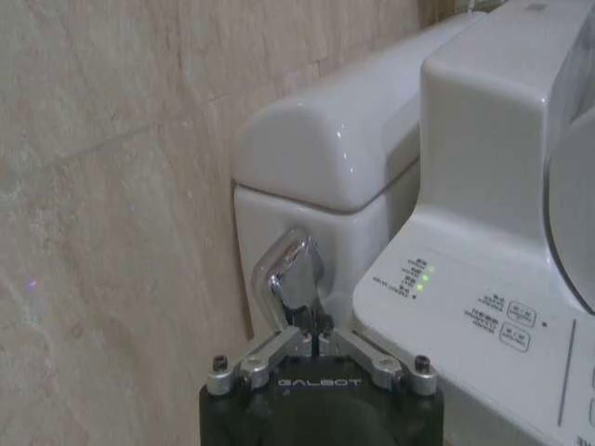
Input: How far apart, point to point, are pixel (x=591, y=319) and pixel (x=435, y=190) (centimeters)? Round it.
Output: 11
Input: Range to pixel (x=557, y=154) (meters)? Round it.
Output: 0.18
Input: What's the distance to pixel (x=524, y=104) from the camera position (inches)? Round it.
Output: 7
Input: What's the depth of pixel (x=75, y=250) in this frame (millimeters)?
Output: 233
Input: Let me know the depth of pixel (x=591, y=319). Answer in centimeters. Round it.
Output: 18
